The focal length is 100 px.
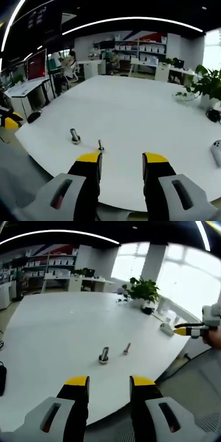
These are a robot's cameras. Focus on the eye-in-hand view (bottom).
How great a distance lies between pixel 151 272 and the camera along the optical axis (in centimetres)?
239.0

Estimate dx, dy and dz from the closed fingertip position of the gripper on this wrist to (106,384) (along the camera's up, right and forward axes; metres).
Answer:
(-0.110, -0.007, 0.150)

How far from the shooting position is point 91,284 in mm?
3753

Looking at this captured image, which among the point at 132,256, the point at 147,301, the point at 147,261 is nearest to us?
the point at 147,301

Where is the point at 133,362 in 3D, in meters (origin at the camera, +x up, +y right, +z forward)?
(-0.124, 0.096, 0.379)

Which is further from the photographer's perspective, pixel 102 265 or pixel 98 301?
pixel 102 265

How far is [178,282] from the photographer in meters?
1.905

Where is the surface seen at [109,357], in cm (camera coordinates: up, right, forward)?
(-10.2, -0.4, 37.0)

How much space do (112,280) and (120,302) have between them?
3.560m

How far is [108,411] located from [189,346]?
7.823ft

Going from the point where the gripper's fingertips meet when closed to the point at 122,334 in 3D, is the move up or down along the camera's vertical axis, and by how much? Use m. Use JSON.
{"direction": "up", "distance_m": 0.037}

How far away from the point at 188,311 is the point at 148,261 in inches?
74.62

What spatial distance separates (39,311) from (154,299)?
1109 mm

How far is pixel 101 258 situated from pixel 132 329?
5504 millimetres

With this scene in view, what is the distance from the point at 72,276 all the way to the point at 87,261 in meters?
2.286

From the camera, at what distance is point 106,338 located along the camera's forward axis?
18.19 inches

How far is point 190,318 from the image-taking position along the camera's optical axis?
1.915m

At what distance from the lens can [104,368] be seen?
0.323 m

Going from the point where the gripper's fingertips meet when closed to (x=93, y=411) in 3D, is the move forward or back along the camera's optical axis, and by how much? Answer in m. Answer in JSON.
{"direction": "forward", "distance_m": 0.067}

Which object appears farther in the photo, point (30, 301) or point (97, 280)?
point (97, 280)

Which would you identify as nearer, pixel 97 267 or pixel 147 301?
pixel 147 301

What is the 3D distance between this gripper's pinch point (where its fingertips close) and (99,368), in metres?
0.212

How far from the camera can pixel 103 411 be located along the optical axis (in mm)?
197

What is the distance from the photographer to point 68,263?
12.486 ft

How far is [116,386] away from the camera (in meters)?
0.275

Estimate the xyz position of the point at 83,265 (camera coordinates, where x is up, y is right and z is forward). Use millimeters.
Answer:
(3600, -1433, 4290)

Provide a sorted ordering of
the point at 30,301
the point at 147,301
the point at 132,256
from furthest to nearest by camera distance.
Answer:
1. the point at 132,256
2. the point at 147,301
3. the point at 30,301
